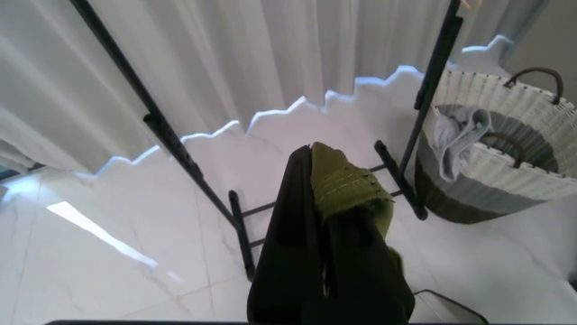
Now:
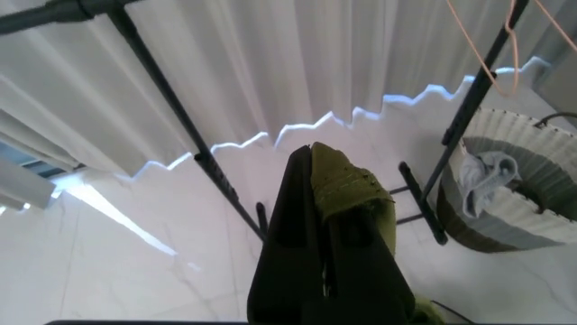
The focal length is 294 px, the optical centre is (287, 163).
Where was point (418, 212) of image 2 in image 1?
[397, 189]
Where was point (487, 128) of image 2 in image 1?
[458, 94]
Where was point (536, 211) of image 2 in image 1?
[513, 165]
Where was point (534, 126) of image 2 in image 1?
[504, 86]
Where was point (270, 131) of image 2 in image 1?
[242, 118]
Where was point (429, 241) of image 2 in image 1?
[410, 217]
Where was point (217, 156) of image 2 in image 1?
[187, 146]
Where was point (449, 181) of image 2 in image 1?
[425, 150]
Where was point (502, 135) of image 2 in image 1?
[474, 101]
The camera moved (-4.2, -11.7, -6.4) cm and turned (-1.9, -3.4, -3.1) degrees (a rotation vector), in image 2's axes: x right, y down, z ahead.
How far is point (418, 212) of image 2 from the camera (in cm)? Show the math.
In image 1: (397, 189)
Lens distortion: small
Without the rotation = (397, 189) rotated by (1.9, 3.4, 3.1) degrees = (416, 186)
Shift in y = 186 - 212 = -26 px
Pixels from centre = 186 - 163 = 23 px
Depth = (focal length * move down - pixels from centre * move ahead) / shift = (294 * (-11.7) - 23 * (-6.4)) / (-26) = (-3439.8 - (-147.2)) / (-26) = -3292.6 / (-26) = 126.6 cm
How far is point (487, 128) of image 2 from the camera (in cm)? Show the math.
In image 1: (458, 94)
Lens distortion: small
Without the rotation = (458, 94) rotated by (1.9, 3.4, 3.1) degrees = (488, 91)
Shift in y = 91 - 128 = -37 px
Pixels from centre = 91 - 163 = -72 px
Depth = (focal length * move down - pixels from centre * move ahead) / shift = (294 * (-11.7) - (-72) * (-6.4)) / (-37) = (-3439.8 - 460.8) / (-37) = -3900.6 / (-37) = 105.4 cm
